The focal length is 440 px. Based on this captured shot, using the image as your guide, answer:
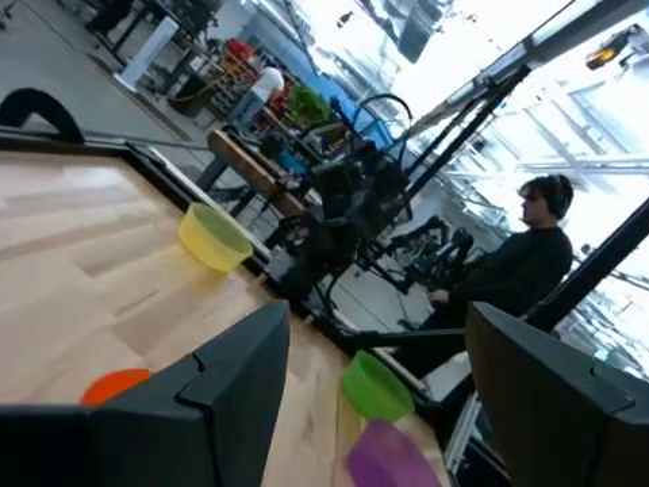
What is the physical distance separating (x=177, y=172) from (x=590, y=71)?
12.767 ft

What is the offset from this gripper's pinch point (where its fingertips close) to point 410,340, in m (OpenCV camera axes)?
(0.136, 0.150, 0.653)

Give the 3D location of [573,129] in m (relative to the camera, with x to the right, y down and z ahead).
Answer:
(2.505, -1.146, 4.248)

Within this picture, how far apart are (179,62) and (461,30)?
3096 mm

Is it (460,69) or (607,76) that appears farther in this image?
(460,69)

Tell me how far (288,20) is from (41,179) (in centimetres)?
511.0

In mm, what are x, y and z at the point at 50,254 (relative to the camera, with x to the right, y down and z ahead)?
(-252, 11, 414)

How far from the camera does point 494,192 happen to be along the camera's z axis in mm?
4829

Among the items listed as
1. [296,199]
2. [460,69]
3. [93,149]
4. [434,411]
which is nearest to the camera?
[93,149]

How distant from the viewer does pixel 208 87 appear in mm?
4988

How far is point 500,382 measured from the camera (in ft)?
0.279

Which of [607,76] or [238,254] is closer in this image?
[238,254]

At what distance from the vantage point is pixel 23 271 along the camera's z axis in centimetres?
37.2

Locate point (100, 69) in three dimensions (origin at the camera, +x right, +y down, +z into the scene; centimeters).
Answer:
(-231.5, -180.4, 464.9)

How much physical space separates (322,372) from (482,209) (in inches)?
176.71

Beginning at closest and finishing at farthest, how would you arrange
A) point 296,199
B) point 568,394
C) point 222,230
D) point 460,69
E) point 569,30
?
point 568,394 → point 222,230 → point 296,199 → point 569,30 → point 460,69

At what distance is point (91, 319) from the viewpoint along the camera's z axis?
0.383m

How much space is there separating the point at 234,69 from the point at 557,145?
362.7cm

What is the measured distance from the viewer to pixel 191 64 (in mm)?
4997

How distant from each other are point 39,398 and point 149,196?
0.455 metres

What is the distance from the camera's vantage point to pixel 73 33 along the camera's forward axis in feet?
15.516

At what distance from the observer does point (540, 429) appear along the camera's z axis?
0.071 meters

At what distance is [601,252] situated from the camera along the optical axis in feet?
2.329

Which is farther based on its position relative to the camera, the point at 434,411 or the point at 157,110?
the point at 157,110

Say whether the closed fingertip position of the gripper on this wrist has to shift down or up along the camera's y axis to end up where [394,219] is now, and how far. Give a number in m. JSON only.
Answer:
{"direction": "up", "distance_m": 0.056}

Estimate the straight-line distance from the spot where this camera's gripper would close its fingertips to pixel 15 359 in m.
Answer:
0.299

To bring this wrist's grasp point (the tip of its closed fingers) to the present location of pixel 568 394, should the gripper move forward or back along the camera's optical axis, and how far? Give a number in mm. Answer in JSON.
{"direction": "back", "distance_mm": 46}
